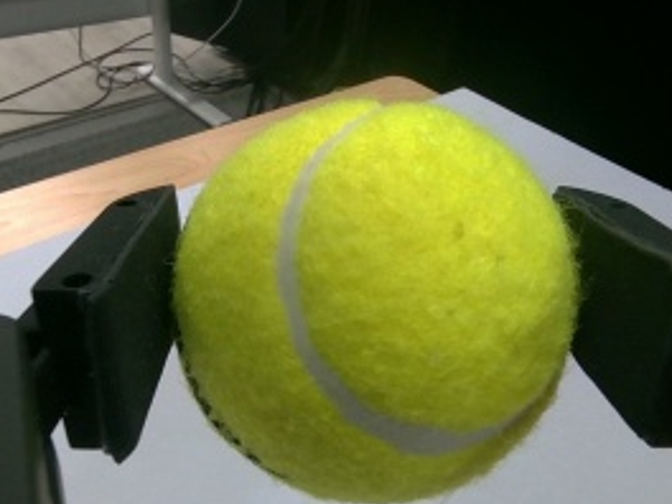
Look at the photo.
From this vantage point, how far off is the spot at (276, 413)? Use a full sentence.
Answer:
Along the camera's viewing axis, the spot at (276, 413) is 0.066 meters out.
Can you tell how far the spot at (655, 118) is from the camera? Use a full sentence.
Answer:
The spot at (655, 118) sits 1.071 meters from the camera.
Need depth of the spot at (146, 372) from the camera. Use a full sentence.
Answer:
Seen from the camera, the spot at (146, 372) lies at a depth of 0.086 meters.
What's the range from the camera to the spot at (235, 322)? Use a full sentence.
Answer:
The distance from the camera to the spot at (235, 322) is 0.065 meters.
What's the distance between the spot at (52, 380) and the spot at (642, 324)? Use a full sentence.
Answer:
distance from the spot at (52, 380) to the spot at (642, 324) is roughly 0.086 meters
